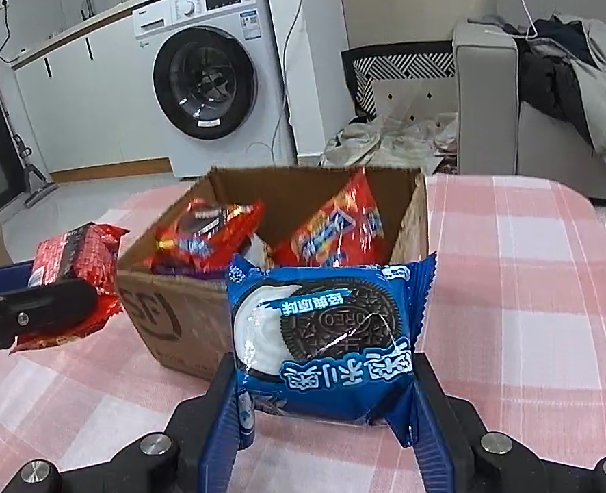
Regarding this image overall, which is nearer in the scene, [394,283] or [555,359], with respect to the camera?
[394,283]

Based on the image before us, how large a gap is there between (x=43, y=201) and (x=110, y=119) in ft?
2.801

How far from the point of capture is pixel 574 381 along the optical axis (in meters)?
0.267

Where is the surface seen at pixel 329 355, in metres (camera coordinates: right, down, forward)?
(0.007, 0.028, 0.106)

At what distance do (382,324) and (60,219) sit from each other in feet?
8.354

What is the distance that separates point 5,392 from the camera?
356mm

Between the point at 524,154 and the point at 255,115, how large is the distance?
1.133 m

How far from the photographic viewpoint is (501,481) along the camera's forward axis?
6.2cm

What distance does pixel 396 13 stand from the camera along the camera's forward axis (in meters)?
1.930

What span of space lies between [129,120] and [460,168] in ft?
5.881

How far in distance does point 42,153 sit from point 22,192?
323 millimetres

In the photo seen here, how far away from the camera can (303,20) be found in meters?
1.514

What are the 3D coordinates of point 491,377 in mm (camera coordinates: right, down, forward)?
(146, 101, 293)

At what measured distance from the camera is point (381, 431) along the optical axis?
27.3cm

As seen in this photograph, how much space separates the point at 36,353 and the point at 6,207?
274.8 cm

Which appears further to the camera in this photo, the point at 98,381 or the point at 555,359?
the point at 98,381

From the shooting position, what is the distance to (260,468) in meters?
0.263

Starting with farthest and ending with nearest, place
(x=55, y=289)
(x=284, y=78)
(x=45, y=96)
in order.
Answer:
1. (x=45, y=96)
2. (x=284, y=78)
3. (x=55, y=289)

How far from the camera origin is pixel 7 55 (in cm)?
217.6

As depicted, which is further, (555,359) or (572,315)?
(572,315)

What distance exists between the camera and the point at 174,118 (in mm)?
1899

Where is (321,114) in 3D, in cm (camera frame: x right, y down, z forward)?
(7.8, -56.8, 175.3)

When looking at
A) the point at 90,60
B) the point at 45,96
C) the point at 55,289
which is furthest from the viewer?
the point at 45,96
